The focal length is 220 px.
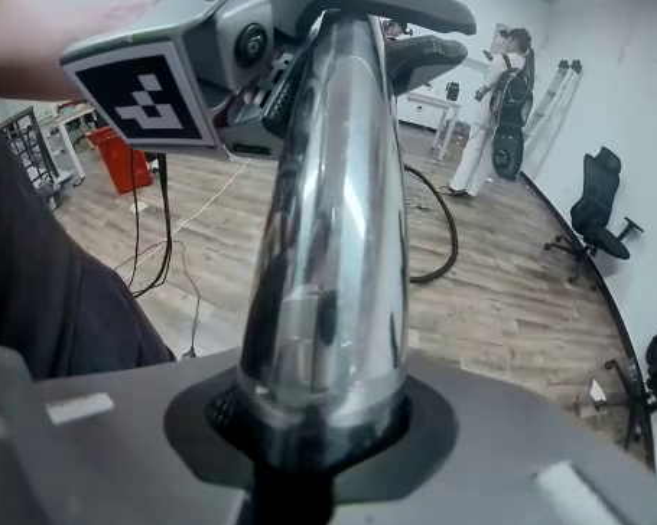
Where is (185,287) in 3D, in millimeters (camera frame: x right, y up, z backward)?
(-739, -148, -1013)

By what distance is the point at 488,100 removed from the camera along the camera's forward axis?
1.325 meters

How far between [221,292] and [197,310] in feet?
0.496

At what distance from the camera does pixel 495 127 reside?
1.392 m

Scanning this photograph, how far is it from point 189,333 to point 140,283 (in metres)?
0.462

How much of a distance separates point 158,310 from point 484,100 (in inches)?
109.36

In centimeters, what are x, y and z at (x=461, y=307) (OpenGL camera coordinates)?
(74.3, -26.9, -113.4)

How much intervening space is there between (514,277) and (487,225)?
0.578 meters

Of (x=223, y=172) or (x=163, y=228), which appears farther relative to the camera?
(x=223, y=172)

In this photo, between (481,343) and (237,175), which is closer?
(481,343)

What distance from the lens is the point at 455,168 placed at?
8.024 feet

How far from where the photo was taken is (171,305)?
3.078ft

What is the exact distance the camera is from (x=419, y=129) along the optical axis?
3470mm

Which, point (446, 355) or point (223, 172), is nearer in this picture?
point (446, 355)

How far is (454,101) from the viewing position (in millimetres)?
1975

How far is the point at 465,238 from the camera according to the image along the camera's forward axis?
1538 mm

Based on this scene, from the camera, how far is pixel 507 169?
58.07 inches

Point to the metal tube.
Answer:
(325, 234)
